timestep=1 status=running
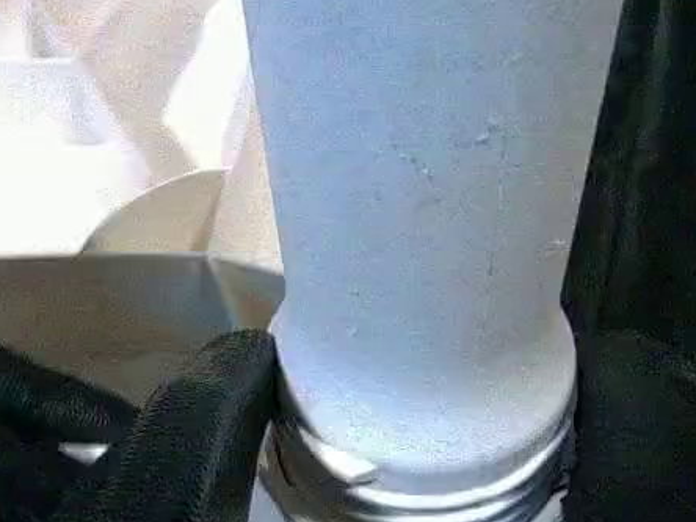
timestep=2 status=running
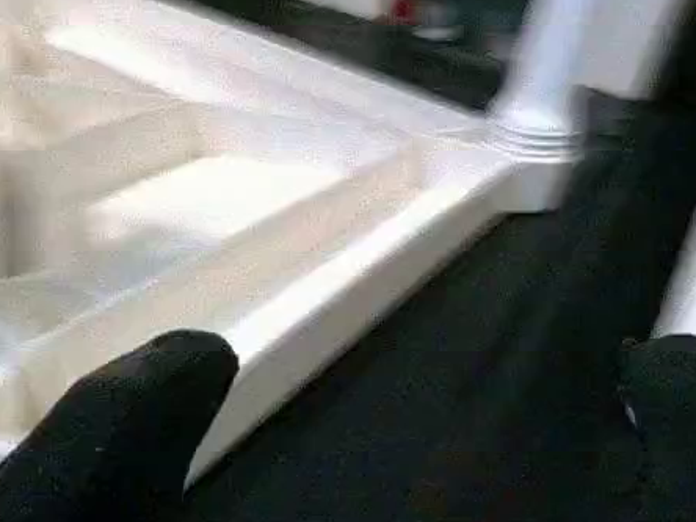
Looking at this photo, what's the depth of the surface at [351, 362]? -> 298 mm
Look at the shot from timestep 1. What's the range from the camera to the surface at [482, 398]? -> 80 mm
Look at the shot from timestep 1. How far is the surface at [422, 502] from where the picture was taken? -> 84 mm
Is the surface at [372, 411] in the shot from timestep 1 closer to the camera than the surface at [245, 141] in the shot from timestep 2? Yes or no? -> Yes
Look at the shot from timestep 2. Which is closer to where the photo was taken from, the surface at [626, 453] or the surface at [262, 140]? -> The surface at [626, 453]
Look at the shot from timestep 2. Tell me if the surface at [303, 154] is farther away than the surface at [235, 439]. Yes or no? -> Yes
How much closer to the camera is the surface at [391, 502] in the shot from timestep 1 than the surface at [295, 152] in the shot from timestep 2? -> 350 mm
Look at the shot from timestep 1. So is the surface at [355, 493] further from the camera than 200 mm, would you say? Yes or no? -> No
